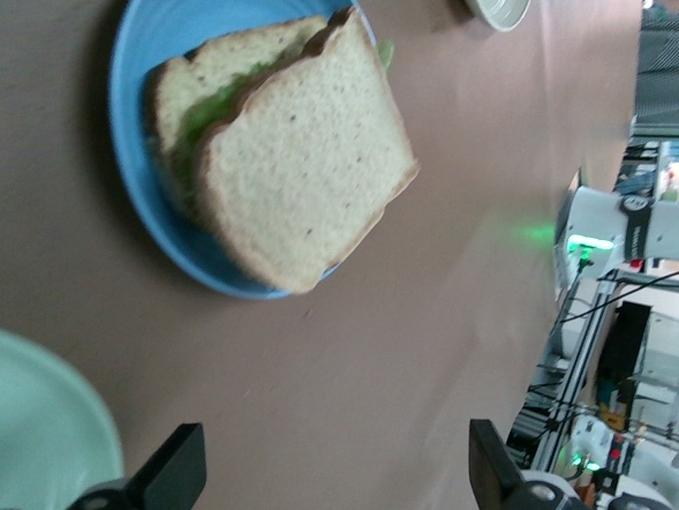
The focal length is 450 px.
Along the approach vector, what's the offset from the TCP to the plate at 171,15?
I'd say 66 mm.
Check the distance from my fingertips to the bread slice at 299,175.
That's about 137 mm.
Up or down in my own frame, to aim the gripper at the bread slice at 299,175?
Shift up.
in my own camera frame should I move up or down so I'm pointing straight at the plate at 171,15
Nudge it up.
